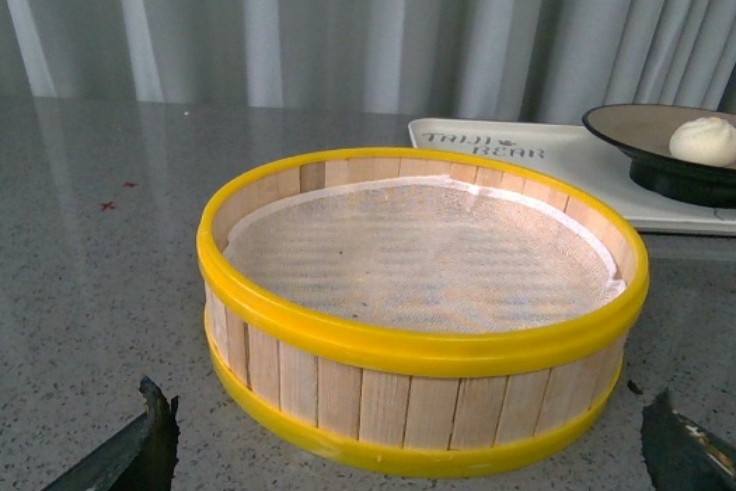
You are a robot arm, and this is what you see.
Question: Hey, is the hand aimed at the round wooden steamer basket seen at x=369, y=396 to within about 0.028 metres?
Answer: nope

Question: By how much should the gripper move forward to bring its tips level with the round wooden steamer basket seen at x=369, y=396? No need to be exact.
Answer: about 0.08 metres

